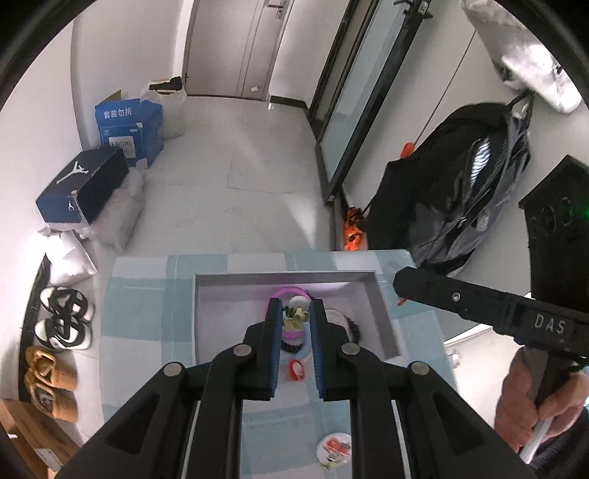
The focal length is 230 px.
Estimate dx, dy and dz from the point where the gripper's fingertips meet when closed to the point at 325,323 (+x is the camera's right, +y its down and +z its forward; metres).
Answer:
(0.014, -0.004, -0.037)

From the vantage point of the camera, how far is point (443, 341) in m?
0.266

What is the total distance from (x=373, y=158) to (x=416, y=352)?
2.440ft

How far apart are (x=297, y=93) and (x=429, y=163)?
1938 millimetres

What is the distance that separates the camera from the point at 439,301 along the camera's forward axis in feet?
0.336

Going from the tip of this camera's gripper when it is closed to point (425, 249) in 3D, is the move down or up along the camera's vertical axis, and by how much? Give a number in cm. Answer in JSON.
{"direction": "up", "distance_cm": 3.9}

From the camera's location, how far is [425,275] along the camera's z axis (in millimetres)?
111

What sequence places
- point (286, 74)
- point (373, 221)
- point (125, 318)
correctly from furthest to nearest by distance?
point (286, 74) → point (373, 221) → point (125, 318)

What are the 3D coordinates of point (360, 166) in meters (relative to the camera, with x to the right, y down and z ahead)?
(0.277, -0.354, 0.873)

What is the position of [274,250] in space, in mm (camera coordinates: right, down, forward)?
(-71, -5, 828)

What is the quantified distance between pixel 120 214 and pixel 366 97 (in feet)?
3.440

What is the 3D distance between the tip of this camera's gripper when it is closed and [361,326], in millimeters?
143

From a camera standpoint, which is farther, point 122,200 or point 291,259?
point 122,200

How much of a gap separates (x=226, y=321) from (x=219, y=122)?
1536mm

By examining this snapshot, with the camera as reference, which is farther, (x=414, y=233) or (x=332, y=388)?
(x=414, y=233)

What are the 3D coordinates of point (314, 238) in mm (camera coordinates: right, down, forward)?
(81, -54, 909)

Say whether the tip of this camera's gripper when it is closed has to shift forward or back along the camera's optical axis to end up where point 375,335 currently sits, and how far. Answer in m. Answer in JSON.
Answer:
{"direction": "forward", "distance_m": 0.086}

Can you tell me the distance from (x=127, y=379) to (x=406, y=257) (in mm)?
419

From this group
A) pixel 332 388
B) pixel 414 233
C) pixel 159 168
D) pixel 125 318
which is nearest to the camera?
pixel 332 388

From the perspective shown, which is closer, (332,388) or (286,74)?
(332,388)

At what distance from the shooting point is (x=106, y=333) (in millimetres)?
166

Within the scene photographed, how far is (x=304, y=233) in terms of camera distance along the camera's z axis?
35.90 inches

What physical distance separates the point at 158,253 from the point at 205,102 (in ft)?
5.077

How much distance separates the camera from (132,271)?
8.46 inches

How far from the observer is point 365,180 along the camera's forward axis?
83.5 centimetres

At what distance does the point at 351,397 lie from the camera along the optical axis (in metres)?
0.063

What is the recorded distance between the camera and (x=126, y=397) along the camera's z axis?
139mm
